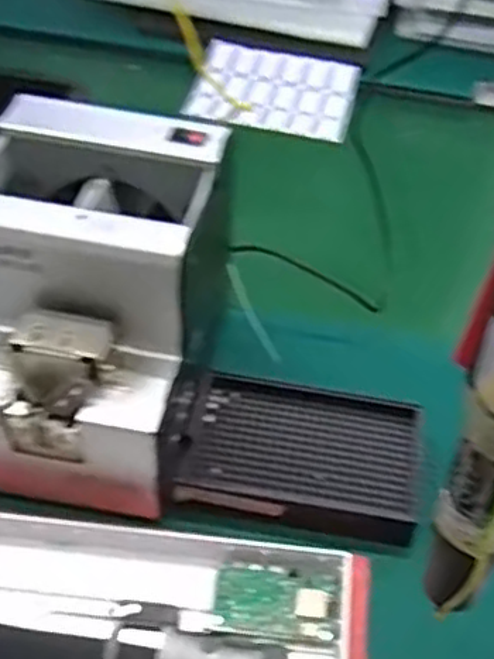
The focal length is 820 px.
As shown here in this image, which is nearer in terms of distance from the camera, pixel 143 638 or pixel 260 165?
pixel 143 638

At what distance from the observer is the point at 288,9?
896 mm

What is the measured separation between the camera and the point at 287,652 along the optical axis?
39.1 centimetres

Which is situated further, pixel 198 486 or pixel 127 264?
pixel 198 486

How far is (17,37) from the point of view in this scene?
0.850m

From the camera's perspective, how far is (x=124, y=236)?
409 mm

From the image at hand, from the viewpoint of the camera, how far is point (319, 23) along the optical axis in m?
0.893

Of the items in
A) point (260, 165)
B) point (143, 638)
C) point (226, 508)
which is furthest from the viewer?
point (260, 165)

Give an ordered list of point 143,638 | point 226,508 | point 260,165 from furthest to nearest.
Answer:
point 260,165 → point 226,508 → point 143,638

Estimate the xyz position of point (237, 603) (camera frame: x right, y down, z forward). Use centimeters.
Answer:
(-0.5, 14.0, 40.7)

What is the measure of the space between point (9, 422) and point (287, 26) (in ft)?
2.069

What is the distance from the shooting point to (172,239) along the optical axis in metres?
0.403

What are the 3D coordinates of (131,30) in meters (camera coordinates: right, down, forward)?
(-0.119, -0.309, 0.904)

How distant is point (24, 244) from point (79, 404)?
0.266 feet

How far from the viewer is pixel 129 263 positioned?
1.333ft

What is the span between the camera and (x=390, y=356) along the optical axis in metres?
0.534

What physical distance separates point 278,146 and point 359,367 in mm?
329

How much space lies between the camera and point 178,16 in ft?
2.974

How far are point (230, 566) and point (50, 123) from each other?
0.264 metres

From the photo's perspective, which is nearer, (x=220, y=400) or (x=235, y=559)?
(x=235, y=559)

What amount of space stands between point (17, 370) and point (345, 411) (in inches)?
7.59

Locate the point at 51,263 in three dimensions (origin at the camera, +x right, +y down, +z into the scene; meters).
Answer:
(-0.095, -0.031, 0.414)

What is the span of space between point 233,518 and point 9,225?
0.634 ft
